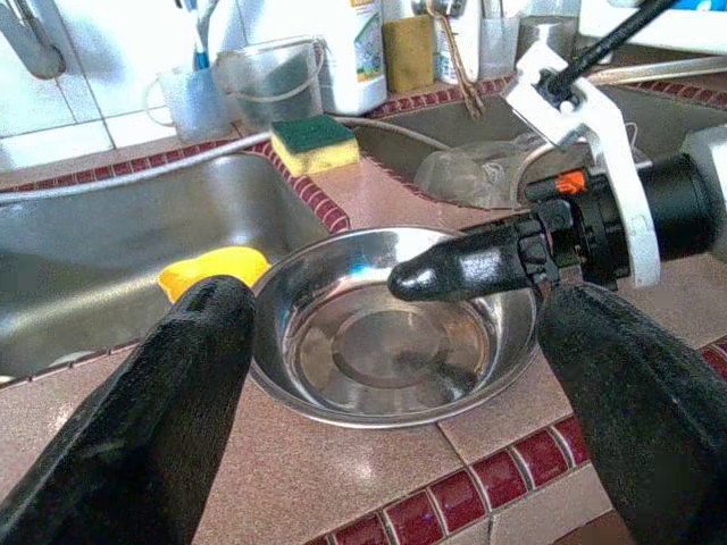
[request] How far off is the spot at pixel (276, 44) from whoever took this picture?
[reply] roughly 54.9cm
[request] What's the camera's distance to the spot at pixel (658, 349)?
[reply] roughly 7.1cm
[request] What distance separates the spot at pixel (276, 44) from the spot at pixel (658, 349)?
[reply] roughly 57.6cm
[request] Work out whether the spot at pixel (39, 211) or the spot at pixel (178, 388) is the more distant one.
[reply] the spot at pixel (39, 211)
